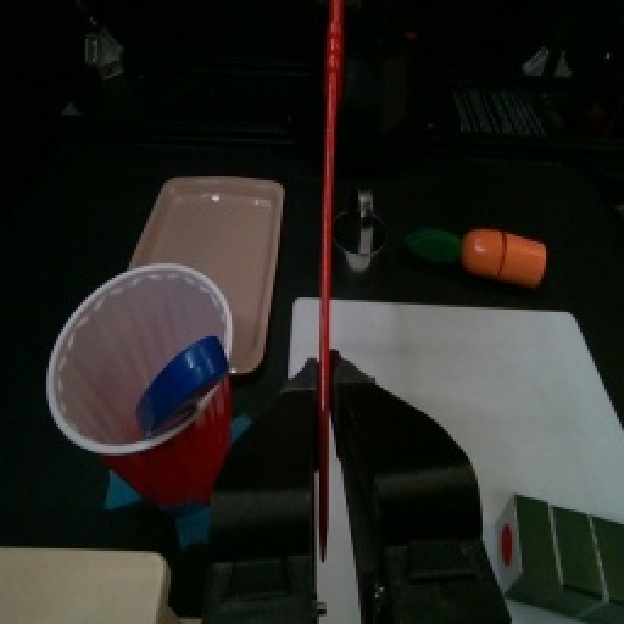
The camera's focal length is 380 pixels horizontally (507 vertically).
* **Euclidean distance the pink tray seen at (210,232) to the spot at (81,115) (inches):** 11.0
* **orange toy visible:** yes
* **closer: the spot at (171,279) or the spot at (498,247):** spot at (171,279)
